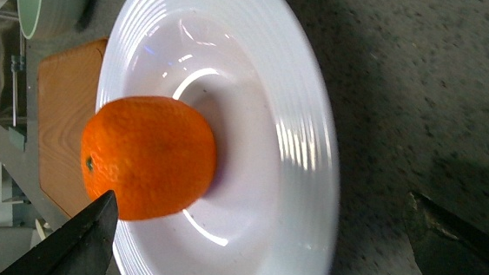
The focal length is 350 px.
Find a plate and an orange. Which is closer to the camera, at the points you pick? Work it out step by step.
Plate: at (294, 101), depth ≈ 12.6 cm
Orange: at (150, 157), depth ≈ 16.7 cm
Compare the depths: 12.6 < 16.7
Closer to the camera: plate
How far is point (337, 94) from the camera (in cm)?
14.7
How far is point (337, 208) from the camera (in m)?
0.114
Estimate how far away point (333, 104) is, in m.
0.149
